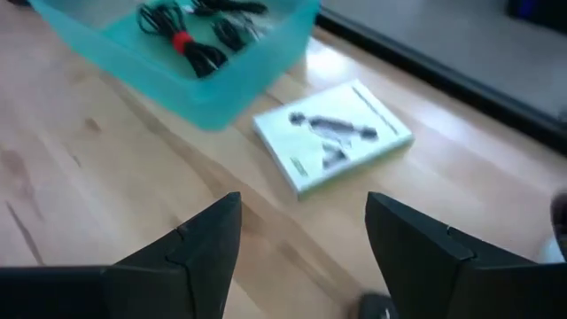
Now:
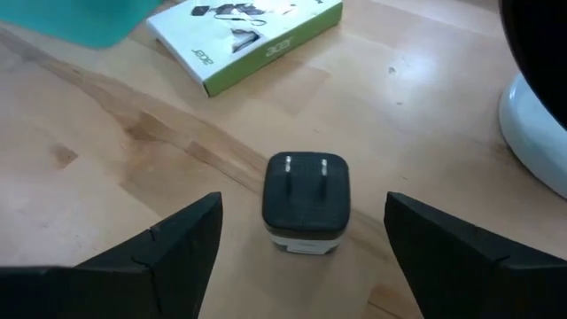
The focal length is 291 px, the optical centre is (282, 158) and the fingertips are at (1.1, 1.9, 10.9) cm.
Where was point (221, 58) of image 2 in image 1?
[314, 172]
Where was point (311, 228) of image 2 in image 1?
out of view
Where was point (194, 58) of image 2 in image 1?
[292, 167]
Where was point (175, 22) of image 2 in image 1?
[278, 127]
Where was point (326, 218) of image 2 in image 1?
out of view
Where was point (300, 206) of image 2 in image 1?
out of view
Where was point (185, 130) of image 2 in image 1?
[278, 228]
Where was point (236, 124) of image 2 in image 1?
[319, 231]
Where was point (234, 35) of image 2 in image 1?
[324, 149]
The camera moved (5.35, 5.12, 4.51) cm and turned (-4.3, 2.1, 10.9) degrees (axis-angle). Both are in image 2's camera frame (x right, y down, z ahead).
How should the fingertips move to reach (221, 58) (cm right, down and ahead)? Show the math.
Same point in image 1: (314, 172)
Lens distortion: small
Corrected for the turn = (314, 172) rotated by (4.3, -2.1, -10.9) degrees = (303, 145)
Parallax in y = 145 - 58 = 87 px
Pixels from centre = 145 - 158 = -13 px
Depth = (focal length * move down - pixels from centre * move ahead) / parallax = (291 * 5.12 - (-13) * 4.51) / 87 = (1489.92 - (-58.63)) / 87 = 1548.55 / 87 = 17.8 cm
Right of the camera = (x - centre x) * depth / focal length = (221 - 282) * 17.8 / 291 = -3.7 cm
Down from the camera = (y - centre y) * depth / focal length = (58 - 158) * 17.8 / 291 = -6.1 cm
Offset = (right, down, depth) - fingertips = (-3.7, -6.1, 17.8) - (1.1, 1.9, 10.9) = (-4.8, -8.0, 6.9) cm
Would the fingertips close on that exact spot? no
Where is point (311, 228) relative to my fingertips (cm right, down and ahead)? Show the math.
Same point in image 1: out of view, so can't triangulate
Estimated depth ≈ 9.8 cm
Right of the camera = (x - centre x) * depth / focal length = (311 - 282) * 9.8 / 291 = 1.0 cm
Down from the camera = (y - centre y) * depth / focal length = (228 - 158) * 9.8 / 291 = 2.4 cm
Offset = (right, down, depth) - fingertips = (1.0, 2.4, 9.8) - (1.1, 1.9, 10.9) = (-0.1, 0.5, -1.1) cm
Would the fingertips close on that exact spot? yes
